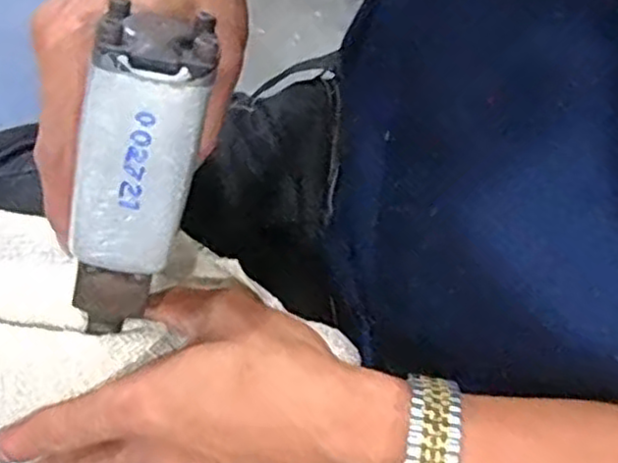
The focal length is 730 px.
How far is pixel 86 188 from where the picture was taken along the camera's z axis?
0.810 feet

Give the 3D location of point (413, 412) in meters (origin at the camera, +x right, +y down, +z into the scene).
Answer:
(0.032, 0.060, 0.258)

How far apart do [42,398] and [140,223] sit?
0.10 meters

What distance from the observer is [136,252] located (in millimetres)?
262

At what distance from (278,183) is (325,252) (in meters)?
0.05

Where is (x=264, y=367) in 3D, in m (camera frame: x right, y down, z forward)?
(-0.018, 0.050, 0.276)

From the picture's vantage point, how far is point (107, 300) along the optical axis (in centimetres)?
29.2

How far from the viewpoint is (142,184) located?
0.25m

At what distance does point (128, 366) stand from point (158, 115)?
0.12 metres

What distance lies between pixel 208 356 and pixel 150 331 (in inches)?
1.53

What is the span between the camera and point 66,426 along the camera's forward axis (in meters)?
0.29

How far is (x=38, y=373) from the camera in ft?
0.96

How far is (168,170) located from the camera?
0.805 feet

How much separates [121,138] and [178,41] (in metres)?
0.04

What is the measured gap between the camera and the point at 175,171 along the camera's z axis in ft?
0.81

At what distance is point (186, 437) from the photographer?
10.92 inches

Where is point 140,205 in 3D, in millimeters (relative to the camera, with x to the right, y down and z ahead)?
(-60, -9, 250)
